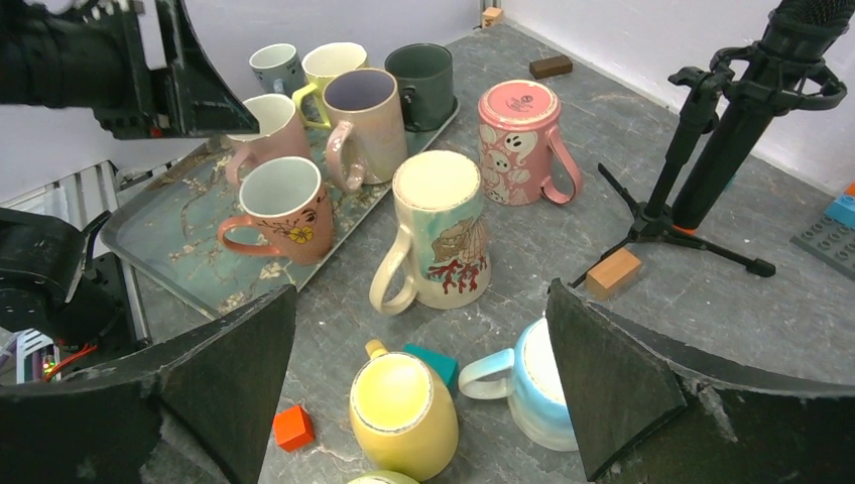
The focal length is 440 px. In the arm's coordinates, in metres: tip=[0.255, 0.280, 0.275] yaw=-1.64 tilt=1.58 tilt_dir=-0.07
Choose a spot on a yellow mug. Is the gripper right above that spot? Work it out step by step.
Yellow mug: at (401, 403)
Spot straight below the gripper: (453, 471)
Gap right in the picture: about -0.028 m
Gap up in the picture: about 0.020 m
Picture right, in the arm's axes = (cos(yaw), sin(yaw)) = (cos(-1.64), sin(-1.64)) = (-0.069, -0.998)
Picture up, in the arm's axes = (-sin(yaw), cos(yaw)) = (0.998, -0.069)
Move = gap right * picture right + gap up * picture up = -0.028 * (-0.069, -0.998) + 0.020 * (0.998, -0.069) = (0.022, 0.027) m
Goal = tip + move = (0.255, 0.280) + (0.022, 0.027) = (0.277, 0.307) m
Distance to move = sqrt(0.022^2 + 0.027^2) = 0.035 m
Lined up (within 0.02 m)? 0.035 >= 0.02, so no
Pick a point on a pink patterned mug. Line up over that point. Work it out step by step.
Pink patterned mug: at (520, 141)
Spot straight below the gripper: (453, 471)
Gap right in the picture: about 0.085 m
Gap up in the picture: about 0.281 m
Picture right, in the arm's axes = (cos(yaw), sin(yaw)) = (cos(-1.64), sin(-1.64)) = (-0.069, -0.998)
Picture up, in the arm's axes = (-sin(yaw), cos(yaw)) = (0.998, -0.069)
Move = gap right * picture right + gap up * picture up = 0.085 * (-0.069, -0.998) + 0.281 * (0.998, -0.069) = (0.275, -0.104) m
Goal = tip + move = (0.255, 0.280) + (0.275, -0.104) = (0.530, 0.176) m
Distance to move = sqrt(0.275^2 + (-0.104)^2) = 0.294 m
Lined up before moving (within 0.02 m)? 0.294 >= 0.02, so no
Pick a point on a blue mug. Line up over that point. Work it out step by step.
Blue mug: at (532, 390)
Spot straight below the gripper: (453, 471)
Gap right in the picture: about 0.060 m
Gap up in the picture: about 0.031 m
Picture right, in the arm's axes = (cos(yaw), sin(yaw)) = (cos(-1.64), sin(-1.64)) = (-0.069, -0.998)
Picture up, in the arm's axes = (-sin(yaw), cos(yaw)) = (0.998, -0.069)
Move = gap right * picture right + gap up * picture up = 0.060 * (-0.069, -0.998) + 0.031 * (0.998, -0.069) = (0.027, -0.062) m
Goal = tip + move = (0.255, 0.280) + (0.027, -0.062) = (0.282, 0.218) m
Distance to move = sqrt(0.027^2 + (-0.062)^2) = 0.068 m
Lined up before moving (within 0.02 m)? 0.068 >= 0.02, so no
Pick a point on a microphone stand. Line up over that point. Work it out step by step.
Microphone stand: at (784, 57)
Spot straight below the gripper: (453, 471)
Gap right in the picture: about 0.269 m
Gap up in the picture: about 0.235 m
Picture right, in the arm's axes = (cos(yaw), sin(yaw)) = (cos(-1.64), sin(-1.64)) = (-0.069, -0.998)
Picture up, in the arm's axes = (-sin(yaw), cos(yaw)) = (0.998, -0.069)
Move = gap right * picture right + gap up * picture up = 0.269 * (-0.069, -0.998) + 0.235 * (0.998, -0.069) = (0.216, -0.285) m
Goal = tip + move = (0.255, 0.280) + (0.216, -0.285) = (0.471, -0.005) m
Distance to move = sqrt(0.216^2 + (-0.285)^2) = 0.358 m
Lined up before moving (within 0.02 m)? 0.358 >= 0.02, so no
